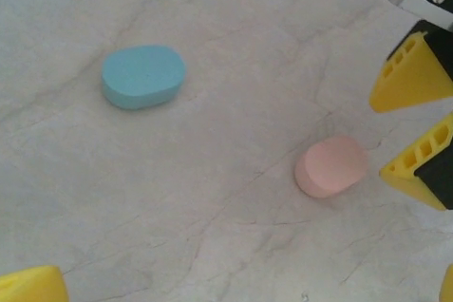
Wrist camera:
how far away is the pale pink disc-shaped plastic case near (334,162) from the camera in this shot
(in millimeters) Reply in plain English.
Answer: In camera coordinates, the pale pink disc-shaped plastic case near (334,162) has a depth of 284 millimeters.
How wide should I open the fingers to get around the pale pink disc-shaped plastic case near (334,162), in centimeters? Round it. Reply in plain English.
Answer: The physical width of the pale pink disc-shaped plastic case near (334,162) comes out to 4 centimeters.
